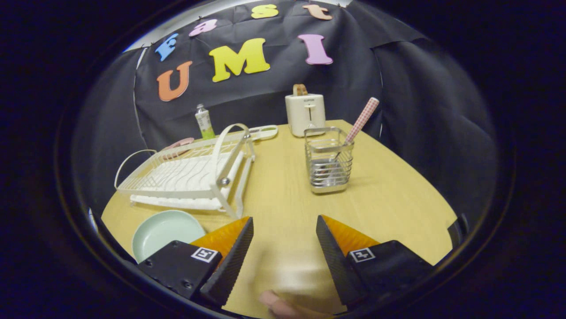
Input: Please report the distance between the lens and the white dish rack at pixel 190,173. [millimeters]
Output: About 340 mm
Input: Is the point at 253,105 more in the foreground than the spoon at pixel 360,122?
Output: No
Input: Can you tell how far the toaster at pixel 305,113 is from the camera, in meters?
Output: About 0.435 m
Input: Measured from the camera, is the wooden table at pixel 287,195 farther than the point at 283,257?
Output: Yes
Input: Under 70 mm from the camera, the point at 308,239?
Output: No
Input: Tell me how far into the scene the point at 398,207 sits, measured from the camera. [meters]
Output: About 0.178 m
